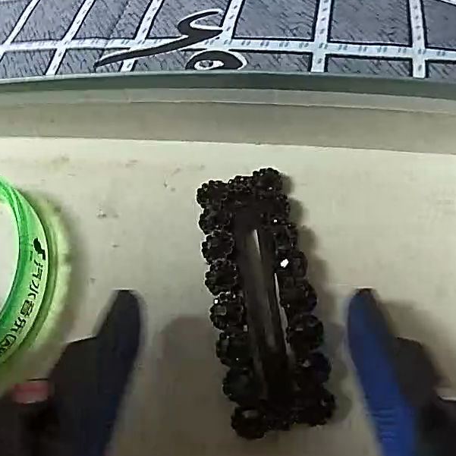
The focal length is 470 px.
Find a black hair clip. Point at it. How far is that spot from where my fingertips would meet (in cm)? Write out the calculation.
Where the fingertips would meet: pixel (245, 313), depth ~ 12.9 cm
Black hair clip: pixel (268, 342), depth ~ 12.0 cm
Ahead = object depth - fingertip depth = 12.0 - 12.9 = -0.9 cm
Right of the fingertips ~ 0.6 cm
Down from the fingertips ~ 0.6 cm
Distance = sqrt(ahead**2 + right**2 + down**2) = sqrt((-0.9)**2 + 0.6**2 + 0.6**2) = 1.2 cm
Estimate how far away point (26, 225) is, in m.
0.141
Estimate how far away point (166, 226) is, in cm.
14.8
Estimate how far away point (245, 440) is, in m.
0.114
